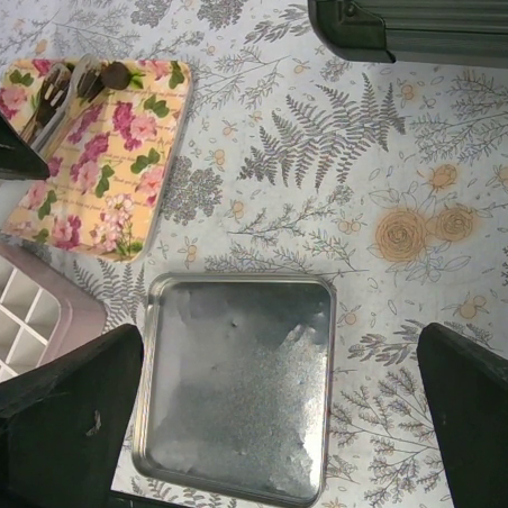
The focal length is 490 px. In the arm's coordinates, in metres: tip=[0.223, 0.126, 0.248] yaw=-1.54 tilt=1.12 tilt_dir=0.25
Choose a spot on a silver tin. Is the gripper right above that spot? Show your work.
Silver tin: pixel (239, 382)
Going straight down, the gripper lands at: (417, 355)
Offset right in the image ≈ -0.152 m
Offset up in the image ≈ -0.020 m
Image right, in the arm's axes = (cos(yaw), sin(yaw)) = (cos(-1.54), sin(-1.54)) = (0.031, -1.000)
Image up, in the arm's axes = (-sin(yaw), cos(yaw)) = (1.000, 0.031)
Move = offset right × image right + offset up × image up = -0.152 × (0.031, -1.000) + (-0.020) × (1.000, 0.031) = (-0.025, 0.151) m
New position = tip + move = (0.223, 0.126) + (-0.025, 0.151) = (0.198, 0.277) m
Distance to move = √((-0.025)² + 0.151²) = 0.153 m
Lined up (within 0.02 m)? 0.153 ≥ 0.02, so no
